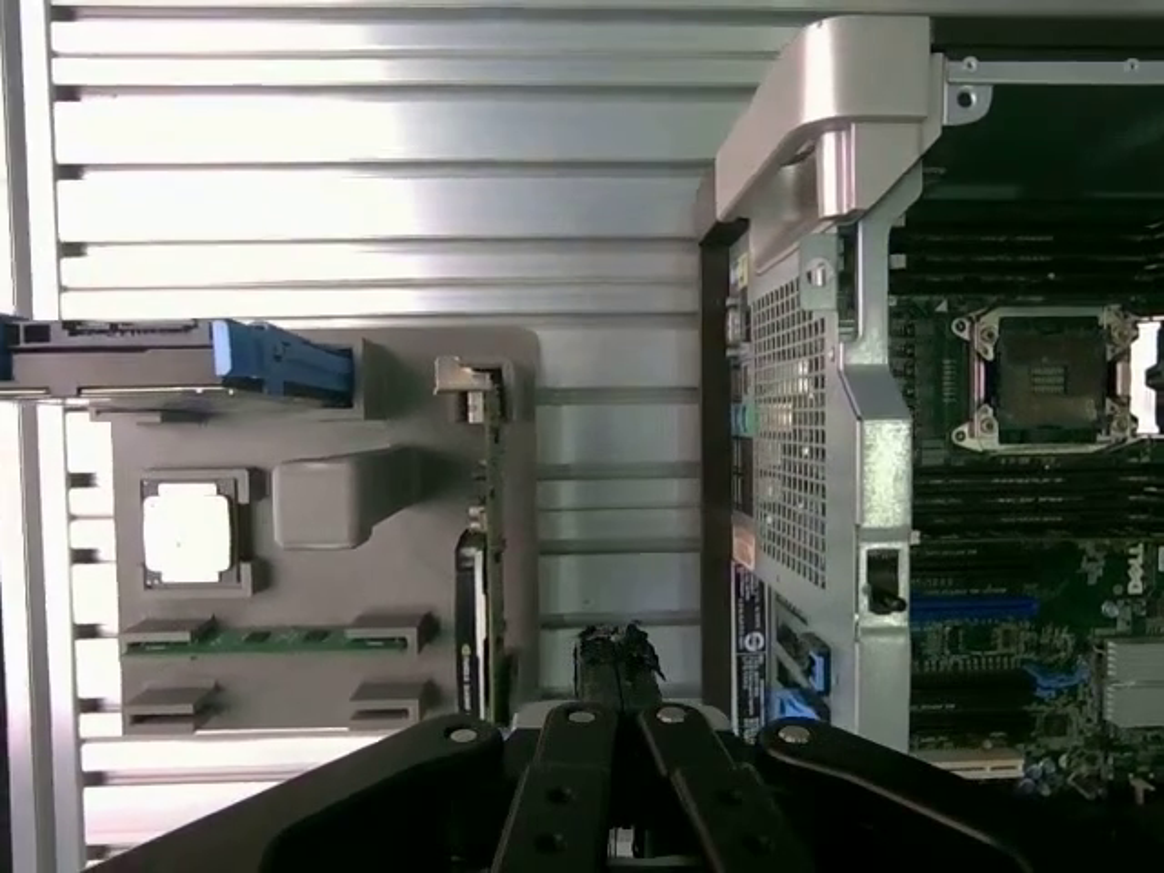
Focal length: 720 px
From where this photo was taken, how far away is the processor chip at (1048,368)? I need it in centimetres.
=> 36.5 centimetres.
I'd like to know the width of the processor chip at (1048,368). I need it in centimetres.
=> 6.0 centimetres.
